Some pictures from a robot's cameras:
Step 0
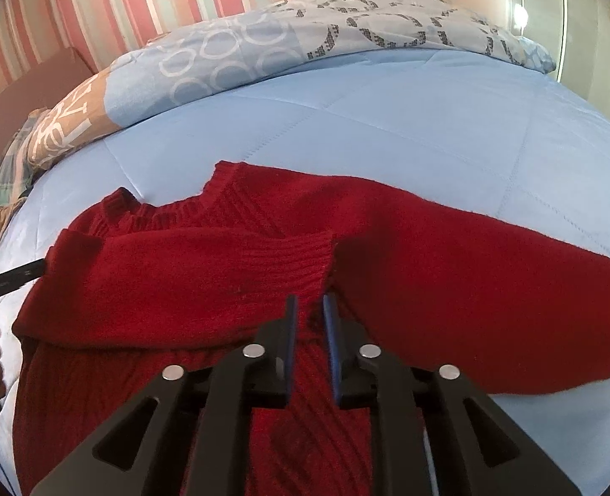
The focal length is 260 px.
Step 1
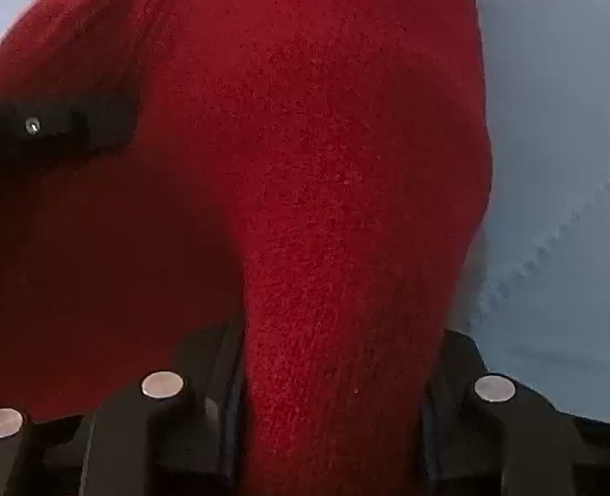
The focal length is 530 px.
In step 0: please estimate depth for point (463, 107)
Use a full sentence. The z-distance from the camera to point (463, 107) is 10.7 inches.
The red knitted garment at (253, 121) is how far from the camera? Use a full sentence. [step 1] The estimated depth of the red knitted garment at (253, 121) from the camera is 4.6 inches.
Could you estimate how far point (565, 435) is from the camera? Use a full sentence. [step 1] The estimated depth of point (565, 435) from the camera is 2.6 inches.
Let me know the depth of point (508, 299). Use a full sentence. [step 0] Along the camera's viewing axis, point (508, 299) is 4.9 inches out.
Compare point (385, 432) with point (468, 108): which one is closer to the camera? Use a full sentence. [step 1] Between point (385, 432) and point (468, 108), the one closer to the camera is point (385, 432).
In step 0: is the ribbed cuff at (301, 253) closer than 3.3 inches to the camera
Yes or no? No.
